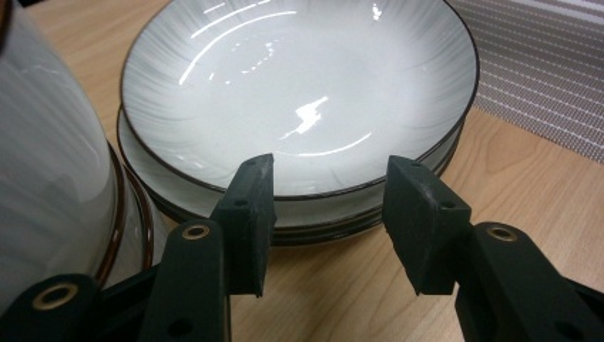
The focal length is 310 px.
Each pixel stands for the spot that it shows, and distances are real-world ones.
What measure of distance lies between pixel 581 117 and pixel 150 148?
24.7cm

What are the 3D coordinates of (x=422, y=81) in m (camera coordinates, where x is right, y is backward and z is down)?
(0.070, -0.180, -0.052)

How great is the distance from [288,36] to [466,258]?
0.640ft

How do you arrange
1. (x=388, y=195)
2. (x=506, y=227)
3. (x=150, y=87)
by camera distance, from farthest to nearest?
(x=150, y=87), (x=388, y=195), (x=506, y=227)

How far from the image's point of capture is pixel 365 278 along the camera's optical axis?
0.139 m

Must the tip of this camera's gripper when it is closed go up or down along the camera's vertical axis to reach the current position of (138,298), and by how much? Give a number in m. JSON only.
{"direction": "down", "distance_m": 0.017}

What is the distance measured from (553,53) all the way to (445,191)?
233 millimetres

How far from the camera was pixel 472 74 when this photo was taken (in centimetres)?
14.9

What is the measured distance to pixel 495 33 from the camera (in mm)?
248

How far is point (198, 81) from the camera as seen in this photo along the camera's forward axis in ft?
0.656

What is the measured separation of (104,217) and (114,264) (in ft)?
0.043

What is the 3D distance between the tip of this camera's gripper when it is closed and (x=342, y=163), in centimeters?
5.7

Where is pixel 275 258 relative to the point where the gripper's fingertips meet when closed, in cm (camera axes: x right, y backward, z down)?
(-2.2, -3.4, 3.4)

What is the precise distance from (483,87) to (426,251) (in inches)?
7.22

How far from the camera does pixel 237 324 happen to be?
0.131 metres

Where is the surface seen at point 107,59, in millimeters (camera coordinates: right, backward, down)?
(-169, -267, -98)

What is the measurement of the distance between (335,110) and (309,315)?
117 mm

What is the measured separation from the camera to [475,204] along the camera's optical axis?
0.158 meters

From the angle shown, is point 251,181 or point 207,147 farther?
point 207,147

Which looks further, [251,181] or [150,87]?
[150,87]

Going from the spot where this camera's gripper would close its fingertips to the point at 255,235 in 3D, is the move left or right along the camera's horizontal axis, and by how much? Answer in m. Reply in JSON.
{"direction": "left", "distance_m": 0.020}

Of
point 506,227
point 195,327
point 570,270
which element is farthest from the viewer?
point 570,270

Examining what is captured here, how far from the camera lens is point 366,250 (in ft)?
0.482

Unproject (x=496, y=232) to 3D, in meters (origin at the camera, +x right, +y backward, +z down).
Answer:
(0.043, -0.067, 0.013)

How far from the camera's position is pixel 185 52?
199mm

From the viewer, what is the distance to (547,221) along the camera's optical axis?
0.149 m

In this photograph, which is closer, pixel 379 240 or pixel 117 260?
pixel 117 260
